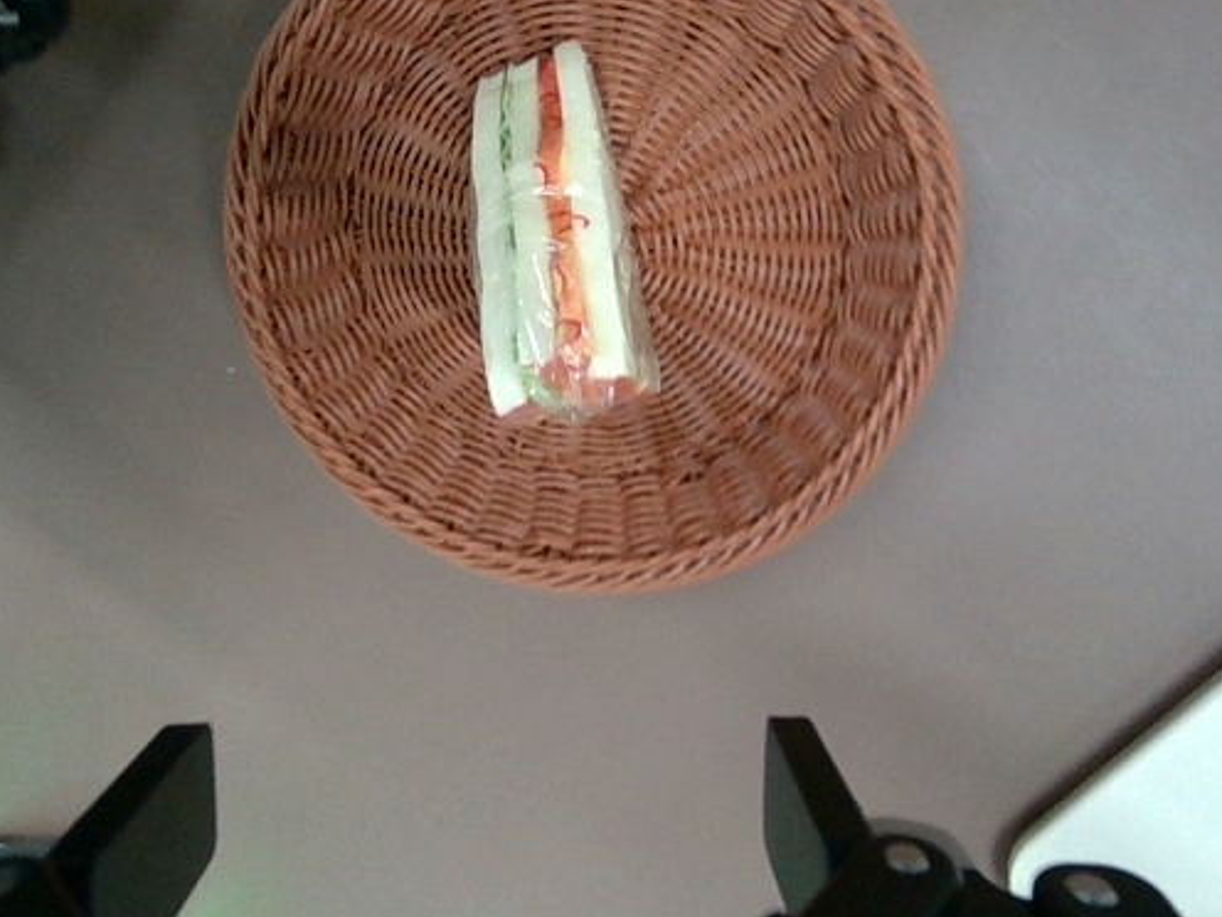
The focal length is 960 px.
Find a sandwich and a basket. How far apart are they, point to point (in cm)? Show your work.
Sandwich: pixel (555, 237), depth ≈ 33.0 cm
Basket: pixel (819, 126), depth ≈ 39.8 cm
Gap across the image ≈ 11.8 cm
Depth gap = 39.8 - 33.0 = 6.8 cm
Straight-line distance = sqrt(gap across the image^2 + depth gap^2) = sqrt(11.8^2 + 6.8^2) = 13.6 cm
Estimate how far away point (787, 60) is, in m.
0.388
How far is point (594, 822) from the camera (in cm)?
52.0
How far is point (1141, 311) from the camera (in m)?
0.416
